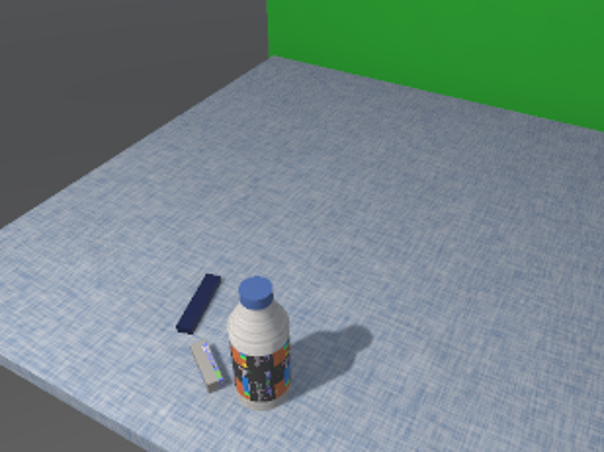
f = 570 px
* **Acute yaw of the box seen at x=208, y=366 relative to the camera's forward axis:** 25 degrees
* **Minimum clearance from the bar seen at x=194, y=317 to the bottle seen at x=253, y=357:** 8.2 cm
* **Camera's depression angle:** 38 degrees
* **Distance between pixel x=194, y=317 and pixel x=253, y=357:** 16.0 cm
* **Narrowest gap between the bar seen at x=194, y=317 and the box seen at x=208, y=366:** 2.6 cm
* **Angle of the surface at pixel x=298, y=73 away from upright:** 89 degrees
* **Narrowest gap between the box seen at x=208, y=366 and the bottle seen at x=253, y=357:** 1.1 cm
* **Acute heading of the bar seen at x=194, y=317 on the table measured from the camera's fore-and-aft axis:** 15 degrees
